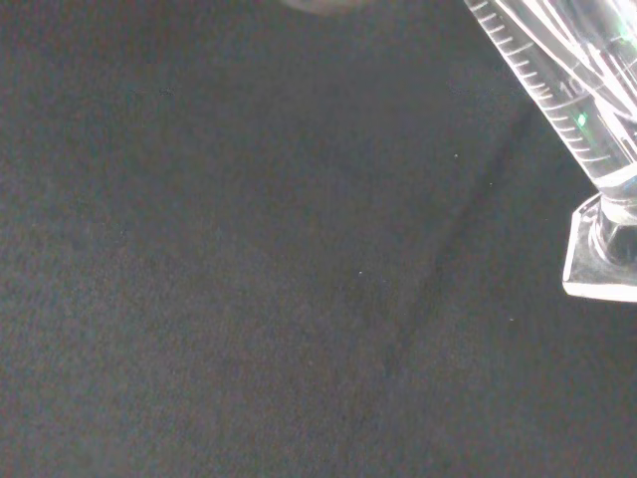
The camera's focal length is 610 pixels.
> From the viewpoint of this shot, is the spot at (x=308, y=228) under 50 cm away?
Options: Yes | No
Yes
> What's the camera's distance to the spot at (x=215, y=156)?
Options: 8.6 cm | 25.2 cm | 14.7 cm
25.2 cm
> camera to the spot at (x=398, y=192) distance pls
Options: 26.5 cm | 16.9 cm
26.5 cm
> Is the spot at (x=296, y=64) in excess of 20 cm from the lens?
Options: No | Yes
Yes
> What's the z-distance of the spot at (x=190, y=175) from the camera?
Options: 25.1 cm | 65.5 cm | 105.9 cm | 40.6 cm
25.1 cm
